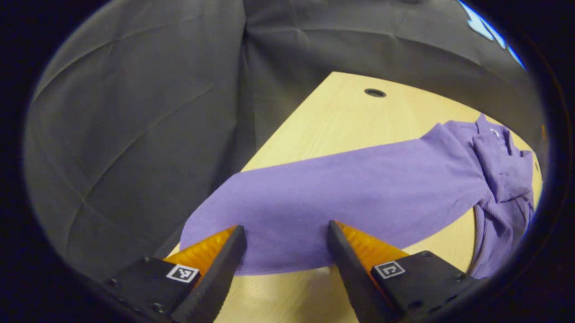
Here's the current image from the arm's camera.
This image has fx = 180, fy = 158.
Prompt: Not the pixel distance, the real one: how far is the purple garment at pixel (372, 189) from the black cloth wall at pixel (152, 118)? Give it in mm. Answer in JSON.
Response: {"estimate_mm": 597}

Prompt: Distance of the spot at (165, 242) from the lens? Give it in mm. Answer in JSON.
Response: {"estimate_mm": 540}

Prompt: Determine whether the tabletop at pixel (317, 118) or the spot at (195, 157) is closer to the camera. Answer in JSON.
Response: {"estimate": "tabletop at pixel (317, 118)"}

Prompt: Relative to the camera, is the black cloth wall at pixel (152, 118) nearer than the purple garment at pixel (372, 189)? Answer in JSON.
Response: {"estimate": false}

Prompt: Can you measure the tabletop at pixel (317, 118) to the spot at (195, 157)? Give it in mm. Answer in JSON.
Response: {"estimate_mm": 520}

Prompt: Need depth of the spot at (322, 277) from the camera. Give it in mm. Answer in JSON.
Response: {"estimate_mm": 114}

Prompt: Estimate the camera's range to the spot at (245, 209). Give it in mm. Answer in JSON.
Response: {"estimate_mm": 164}

